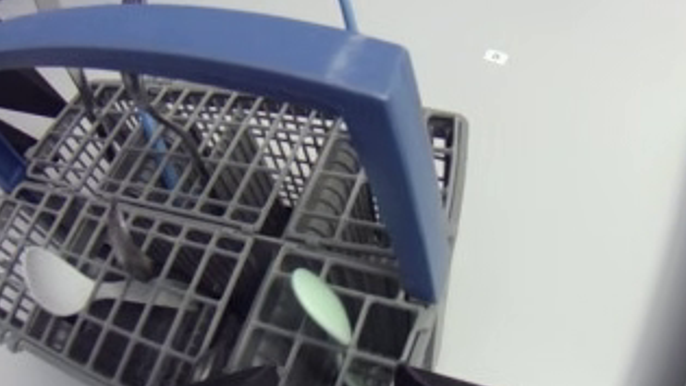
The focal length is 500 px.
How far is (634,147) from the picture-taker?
1.050 ft

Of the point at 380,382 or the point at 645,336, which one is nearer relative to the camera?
the point at 380,382

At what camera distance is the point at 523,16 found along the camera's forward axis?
41.9cm

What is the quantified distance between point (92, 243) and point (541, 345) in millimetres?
235

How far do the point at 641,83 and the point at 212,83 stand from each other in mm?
384

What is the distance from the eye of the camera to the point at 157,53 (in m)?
0.095

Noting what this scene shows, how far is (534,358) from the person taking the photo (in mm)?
249

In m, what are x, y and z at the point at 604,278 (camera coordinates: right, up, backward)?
(0.159, -0.048, -0.268)

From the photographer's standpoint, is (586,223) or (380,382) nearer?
(380,382)

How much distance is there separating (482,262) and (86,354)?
0.222 meters

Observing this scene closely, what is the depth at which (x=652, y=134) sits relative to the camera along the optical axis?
32.4 centimetres

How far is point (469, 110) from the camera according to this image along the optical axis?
36.0cm

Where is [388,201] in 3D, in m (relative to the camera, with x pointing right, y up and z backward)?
(0.010, -0.002, -0.112)

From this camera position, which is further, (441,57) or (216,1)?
(216,1)

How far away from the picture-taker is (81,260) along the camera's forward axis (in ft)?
0.604

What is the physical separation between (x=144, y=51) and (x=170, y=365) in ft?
0.362

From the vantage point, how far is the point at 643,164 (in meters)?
0.310

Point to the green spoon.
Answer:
[316, 297]
